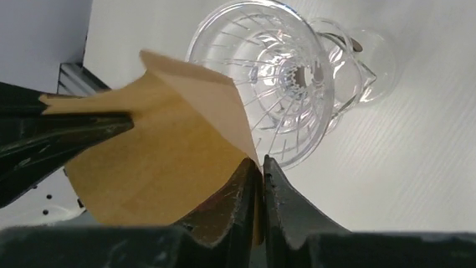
Q1. How far laterally do the gripper fingers have to travel to be aligned with the brown paper coffee filter seen at (x=147, y=176) in cm? A rough figure will do. Return JSON. Positive means right.
A1. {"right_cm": -6}

